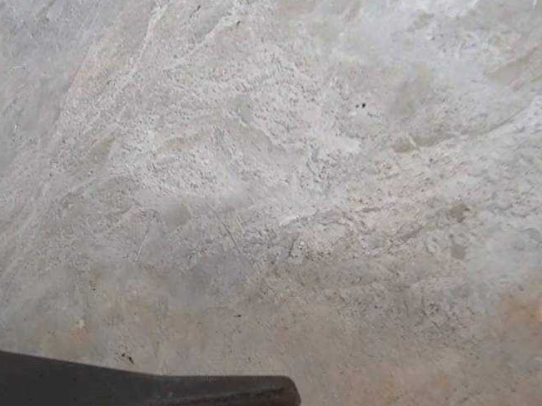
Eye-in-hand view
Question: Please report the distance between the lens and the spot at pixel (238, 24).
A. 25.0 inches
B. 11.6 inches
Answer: B. 11.6 inches

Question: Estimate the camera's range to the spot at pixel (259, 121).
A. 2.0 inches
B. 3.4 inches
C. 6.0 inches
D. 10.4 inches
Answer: D. 10.4 inches

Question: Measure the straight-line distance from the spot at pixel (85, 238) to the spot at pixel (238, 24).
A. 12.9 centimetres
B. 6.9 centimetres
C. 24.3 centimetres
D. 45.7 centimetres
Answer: A. 12.9 centimetres

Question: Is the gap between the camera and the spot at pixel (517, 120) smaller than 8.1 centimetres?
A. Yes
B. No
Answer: B. No

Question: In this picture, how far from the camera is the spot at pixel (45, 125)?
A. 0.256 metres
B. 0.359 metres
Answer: B. 0.359 metres

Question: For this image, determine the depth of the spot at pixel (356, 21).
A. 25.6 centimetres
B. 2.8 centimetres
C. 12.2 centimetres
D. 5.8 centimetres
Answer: A. 25.6 centimetres

